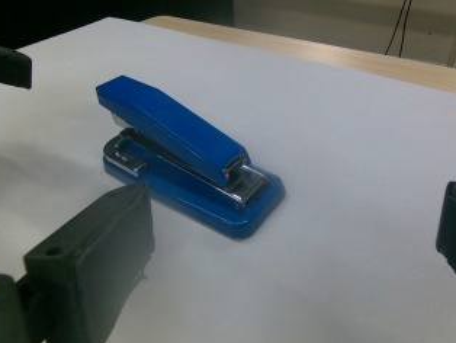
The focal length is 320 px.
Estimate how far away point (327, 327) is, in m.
0.140
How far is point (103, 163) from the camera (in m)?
0.224
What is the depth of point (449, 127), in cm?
24.5
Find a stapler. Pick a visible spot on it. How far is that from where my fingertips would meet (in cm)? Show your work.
Where the fingertips would meet: pixel (291, 198), depth ≈ 11.2 cm
Stapler: pixel (170, 151), depth ≈ 20.0 cm
Ahead = object depth − fingertip depth = 20.0 − 11.2 = 8.8 cm
Right of the fingertips ≈ -7.0 cm
Down from the fingertips ≈ -2.3 cm
Distance = √(ahead² + right² + down²) = √(8.8² + (-7.0)² + (-2.3)²) = 11.5 cm
